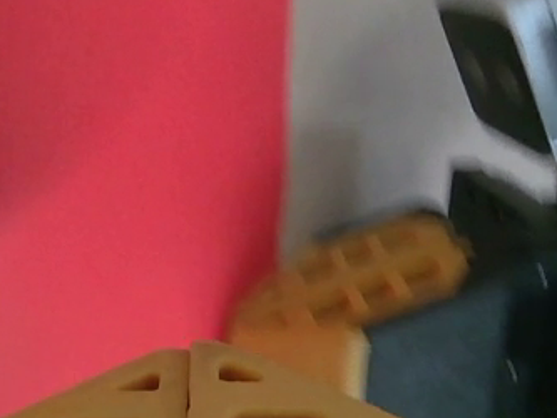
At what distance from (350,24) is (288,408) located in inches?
5.14

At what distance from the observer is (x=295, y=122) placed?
0.176m

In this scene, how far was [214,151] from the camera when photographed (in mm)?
152

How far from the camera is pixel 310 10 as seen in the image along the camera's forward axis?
16.5cm

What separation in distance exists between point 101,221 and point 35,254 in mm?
16

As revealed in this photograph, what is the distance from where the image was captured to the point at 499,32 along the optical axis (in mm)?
157

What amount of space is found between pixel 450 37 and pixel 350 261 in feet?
0.223

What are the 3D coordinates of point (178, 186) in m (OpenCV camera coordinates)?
(-0.023, -0.005, 0.146)

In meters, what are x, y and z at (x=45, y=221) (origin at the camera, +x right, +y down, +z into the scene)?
(-0.044, 0.003, 0.119)

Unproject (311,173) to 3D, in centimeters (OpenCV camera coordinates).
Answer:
(0.9, -1.1, 19.0)

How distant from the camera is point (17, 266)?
11.7 cm

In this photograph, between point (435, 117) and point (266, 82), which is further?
point (435, 117)

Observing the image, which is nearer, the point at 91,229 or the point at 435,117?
the point at 91,229

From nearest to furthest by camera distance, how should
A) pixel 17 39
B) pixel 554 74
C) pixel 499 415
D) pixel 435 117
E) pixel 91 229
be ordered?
pixel 17 39
pixel 91 229
pixel 554 74
pixel 499 415
pixel 435 117

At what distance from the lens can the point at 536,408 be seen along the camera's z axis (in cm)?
17.8

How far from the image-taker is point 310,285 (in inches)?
7.10

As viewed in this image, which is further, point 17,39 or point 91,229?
point 91,229

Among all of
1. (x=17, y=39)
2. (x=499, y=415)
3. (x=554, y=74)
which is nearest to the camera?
(x=17, y=39)

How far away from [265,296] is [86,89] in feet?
0.277

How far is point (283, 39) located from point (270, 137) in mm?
25

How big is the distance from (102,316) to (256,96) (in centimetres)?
6.3

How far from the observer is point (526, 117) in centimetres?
16.6

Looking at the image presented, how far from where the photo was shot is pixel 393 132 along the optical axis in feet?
0.739
